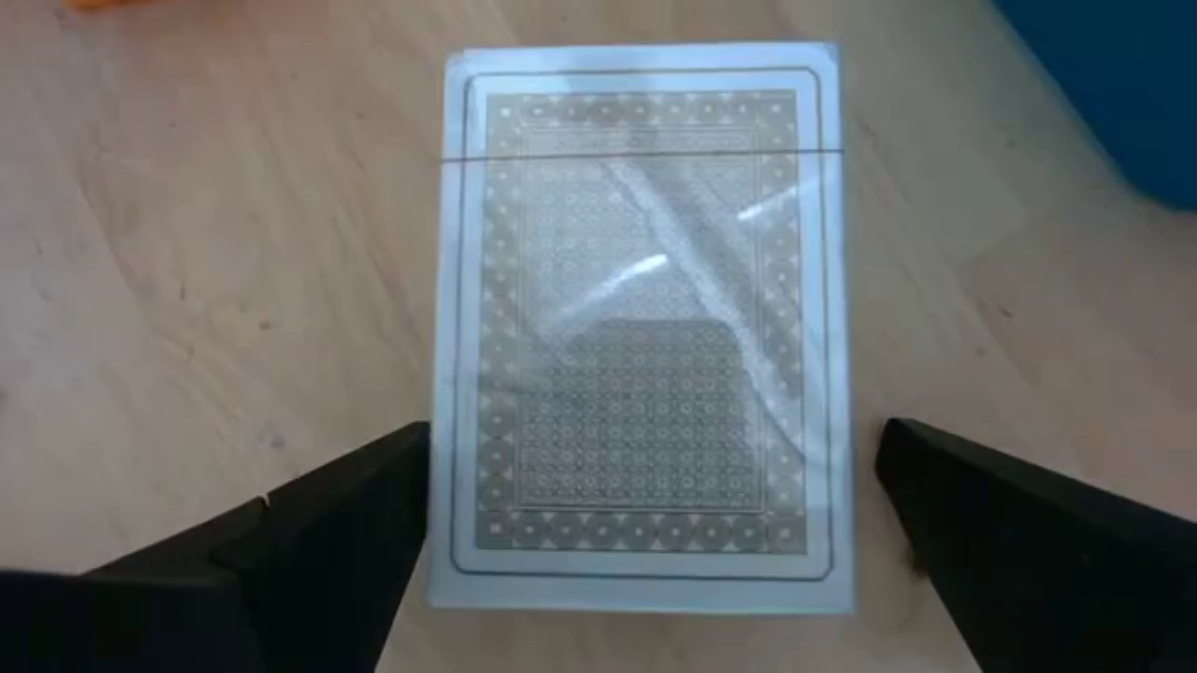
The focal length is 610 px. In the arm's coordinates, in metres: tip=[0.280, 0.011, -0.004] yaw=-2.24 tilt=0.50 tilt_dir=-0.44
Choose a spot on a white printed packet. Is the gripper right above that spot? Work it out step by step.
White printed packet: at (636, 326)
Going straight down, the gripper lands at: (659, 442)
Offset right in the image ≈ -0.003 m
Offset up in the image ≈ 0.020 m
Image right, in the arm's axes = (cos(yaw), sin(yaw)) = (cos(-2.24), sin(-2.24)) = (-0.620, -0.784)
Image up, in the arm's axes = (-sin(yaw), cos(yaw)) = (0.784, -0.620)
Move = offset right × image right + offset up × image up = -0.003 × (-0.620, -0.784) + 0.020 × (0.784, -0.620) = (0.018, -0.010) m
New position = tip + move = (0.280, 0.011) + (0.018, -0.010) = (0.298, 0.001) m
Length of the move = √(0.018² + (-0.010)²) = 0.021 m
Lined up (within 0.02 m)? 0.021 ≥ 0.02, so no
